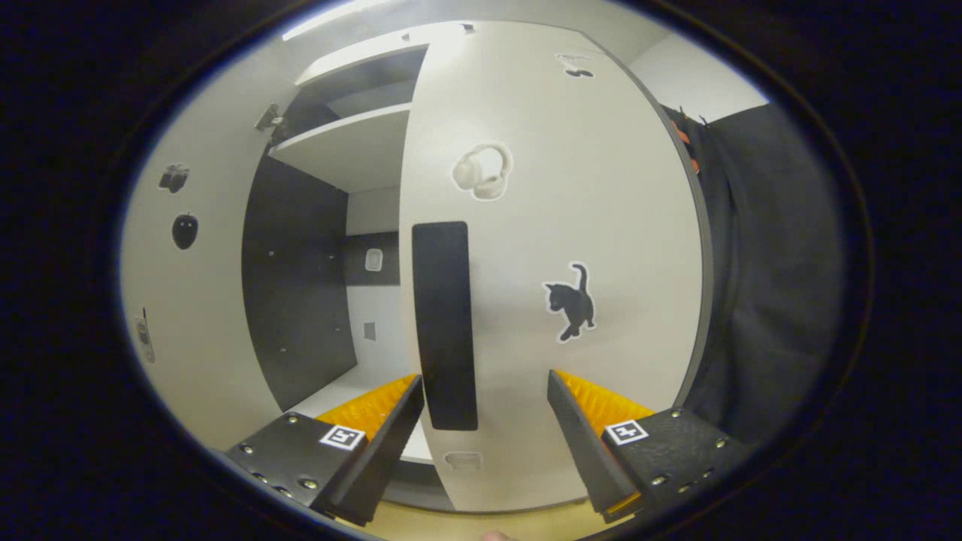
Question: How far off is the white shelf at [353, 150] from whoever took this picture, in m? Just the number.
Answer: 0.294

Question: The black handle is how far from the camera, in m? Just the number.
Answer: 0.131

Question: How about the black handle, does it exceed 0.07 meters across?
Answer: no

